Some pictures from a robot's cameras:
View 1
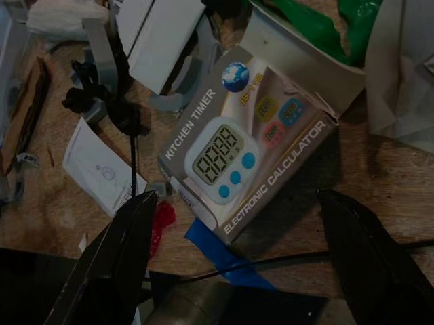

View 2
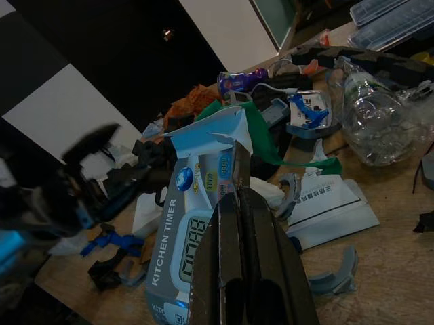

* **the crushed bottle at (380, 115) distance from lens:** 25.1 centimeters.
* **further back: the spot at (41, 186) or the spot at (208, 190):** The spot at (41, 186).
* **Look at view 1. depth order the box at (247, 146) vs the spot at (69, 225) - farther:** The spot at (69, 225).
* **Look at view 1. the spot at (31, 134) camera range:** 34.7 centimeters.
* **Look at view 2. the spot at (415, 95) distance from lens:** 23.7 centimeters.
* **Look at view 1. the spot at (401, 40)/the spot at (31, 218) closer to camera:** The spot at (401, 40).
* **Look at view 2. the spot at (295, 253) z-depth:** 7.5 centimeters.
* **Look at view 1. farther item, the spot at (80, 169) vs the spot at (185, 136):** The spot at (80, 169).
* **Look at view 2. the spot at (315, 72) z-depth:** 45.9 centimeters.
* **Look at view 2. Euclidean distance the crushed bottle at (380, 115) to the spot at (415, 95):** 3.0 centimeters.
